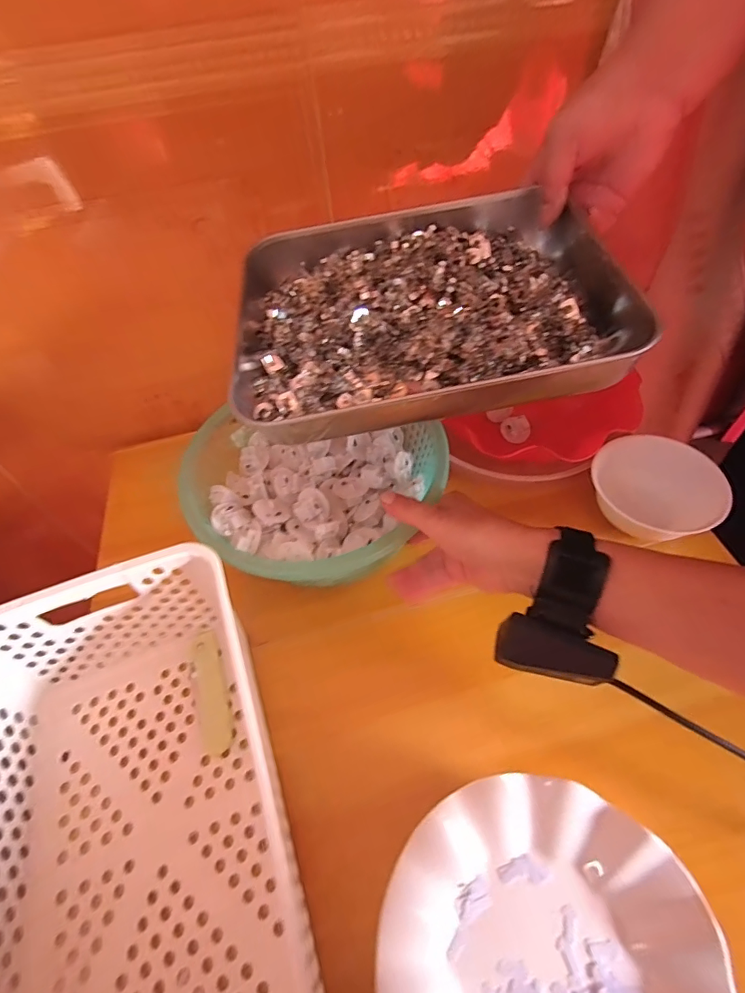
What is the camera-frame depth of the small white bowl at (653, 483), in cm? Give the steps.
Opposite edges: (593, 488), (731, 488)
Physical span parallel to the image plane ≈ 13.2 cm
Apparent span = 731 − 593 = 138 px
Focal length ≈ 460 px
Depth = focal length × physical span ÷ apparent span = 460 × 13.2 ÷ 138 = 44.0 cm
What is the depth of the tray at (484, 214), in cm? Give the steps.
Opposite edges: (230, 384), (653, 309)
Physical span parallel to the image plane ≈ 30.4 cm
Apparent span = √((653 − 230)² + (384 − 309)²) = 430 px
Depth = focal length × physical span ÷ apparent span = 460 × 30.4 ÷ 430 = 32.5 cm
